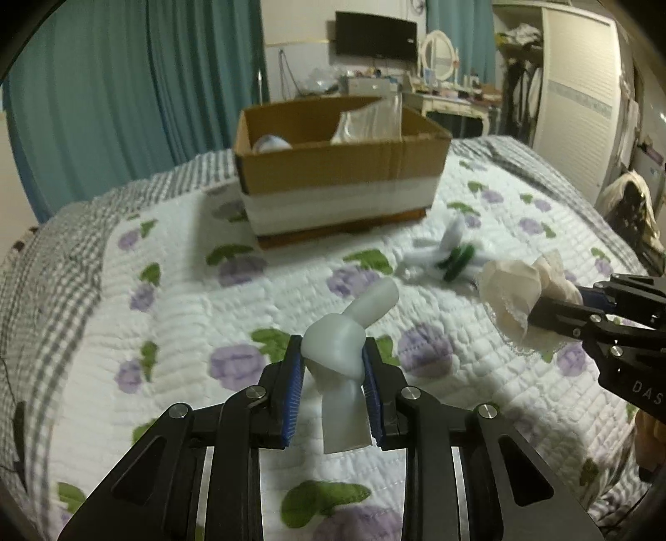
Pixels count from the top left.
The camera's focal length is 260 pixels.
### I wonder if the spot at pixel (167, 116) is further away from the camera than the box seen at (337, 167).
yes

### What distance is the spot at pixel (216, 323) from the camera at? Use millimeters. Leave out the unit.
211

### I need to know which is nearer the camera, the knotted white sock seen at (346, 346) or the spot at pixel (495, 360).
knotted white sock seen at (346, 346)

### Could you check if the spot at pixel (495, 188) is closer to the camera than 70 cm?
yes

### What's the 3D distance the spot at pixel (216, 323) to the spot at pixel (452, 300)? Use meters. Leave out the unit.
0.210

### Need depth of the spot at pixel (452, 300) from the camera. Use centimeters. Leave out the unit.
20.6

